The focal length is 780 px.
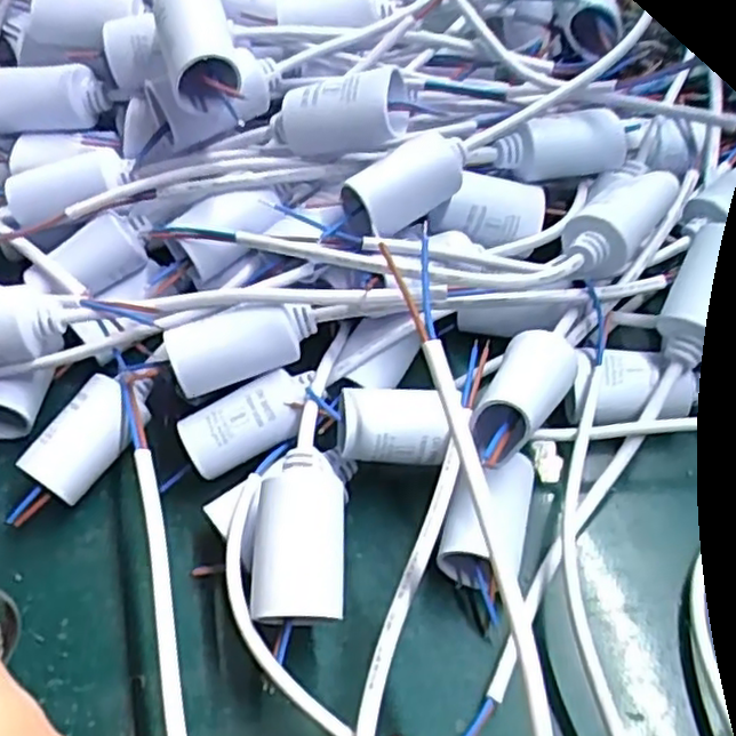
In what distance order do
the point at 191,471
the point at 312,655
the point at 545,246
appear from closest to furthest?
the point at 312,655, the point at 191,471, the point at 545,246

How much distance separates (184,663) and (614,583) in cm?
14.4

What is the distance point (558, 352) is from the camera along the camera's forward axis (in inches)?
10.33

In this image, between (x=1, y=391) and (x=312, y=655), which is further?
(x=1, y=391)

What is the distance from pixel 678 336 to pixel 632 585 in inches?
3.47

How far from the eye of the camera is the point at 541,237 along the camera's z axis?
0.31m

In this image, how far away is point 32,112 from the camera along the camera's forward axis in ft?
1.10

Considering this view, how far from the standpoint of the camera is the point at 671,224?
11.85 inches

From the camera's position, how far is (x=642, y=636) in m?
0.25

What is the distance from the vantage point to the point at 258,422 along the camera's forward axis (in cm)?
26.9

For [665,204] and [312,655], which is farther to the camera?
[665,204]

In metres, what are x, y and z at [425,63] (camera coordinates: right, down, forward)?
(0.024, -0.126, 0.322)

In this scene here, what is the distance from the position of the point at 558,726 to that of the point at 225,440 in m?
0.14

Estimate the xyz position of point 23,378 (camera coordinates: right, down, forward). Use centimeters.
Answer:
(-12.8, 0.4, 28.9)

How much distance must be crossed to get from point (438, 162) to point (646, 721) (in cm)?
19.6

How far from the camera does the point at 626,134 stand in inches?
12.99

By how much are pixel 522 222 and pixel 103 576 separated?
0.20m

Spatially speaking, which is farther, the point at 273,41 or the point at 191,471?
the point at 273,41

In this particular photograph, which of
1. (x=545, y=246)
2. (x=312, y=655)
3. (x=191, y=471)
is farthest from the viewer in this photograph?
(x=545, y=246)

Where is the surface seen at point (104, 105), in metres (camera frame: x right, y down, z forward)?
(-0.114, -0.114, 0.339)

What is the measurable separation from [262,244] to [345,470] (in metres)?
0.09

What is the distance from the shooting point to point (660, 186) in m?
0.29

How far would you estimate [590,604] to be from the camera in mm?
257
